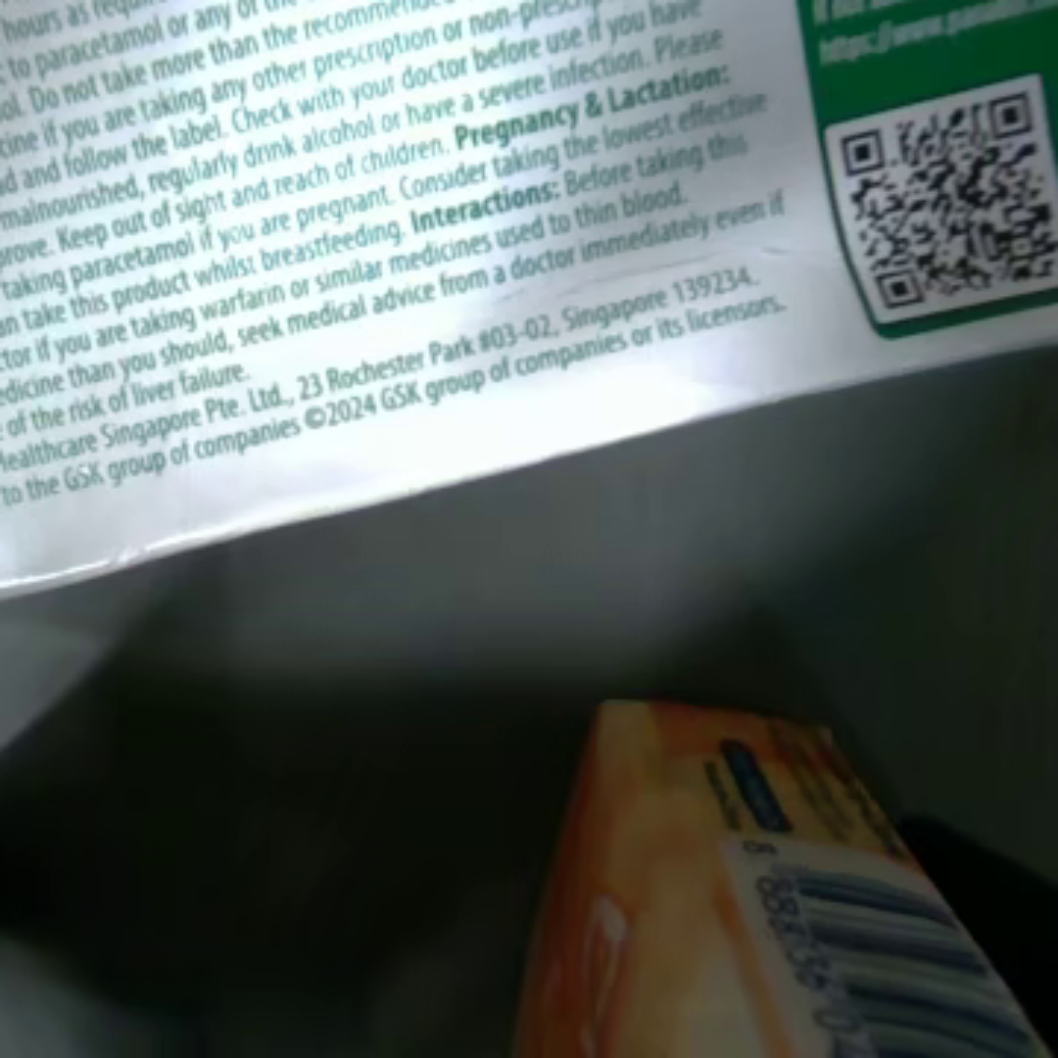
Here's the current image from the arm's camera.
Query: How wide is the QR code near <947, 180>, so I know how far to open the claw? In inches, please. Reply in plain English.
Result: The QR code near <947, 180> has a width of 0.5 in.
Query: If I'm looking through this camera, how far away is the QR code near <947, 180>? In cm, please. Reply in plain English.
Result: Looking through the camera, the QR code near <947, 180> is about 5.9 cm away.
